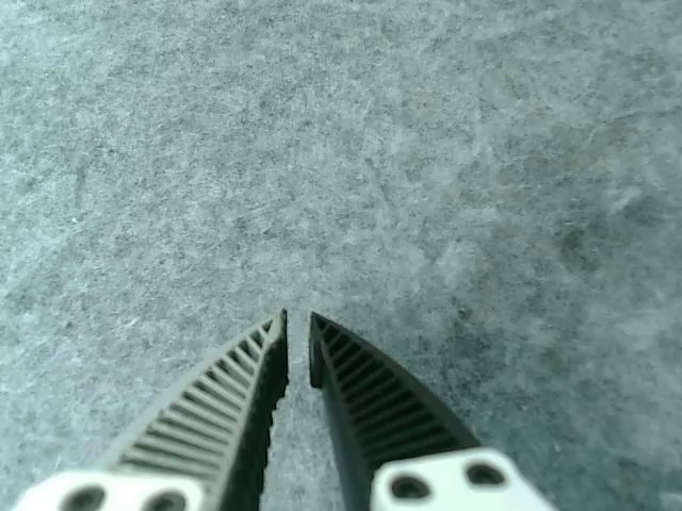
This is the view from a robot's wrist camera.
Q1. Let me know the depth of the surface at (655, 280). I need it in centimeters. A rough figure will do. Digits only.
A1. 15

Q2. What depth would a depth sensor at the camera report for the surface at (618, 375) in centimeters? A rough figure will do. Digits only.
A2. 14

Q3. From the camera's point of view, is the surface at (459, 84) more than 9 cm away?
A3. Yes

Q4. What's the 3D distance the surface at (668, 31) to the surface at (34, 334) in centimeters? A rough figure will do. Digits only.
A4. 25

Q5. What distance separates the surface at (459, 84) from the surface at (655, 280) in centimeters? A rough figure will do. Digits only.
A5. 9

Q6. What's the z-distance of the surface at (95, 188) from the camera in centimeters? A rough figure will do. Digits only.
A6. 18

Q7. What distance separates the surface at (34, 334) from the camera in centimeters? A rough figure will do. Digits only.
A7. 17

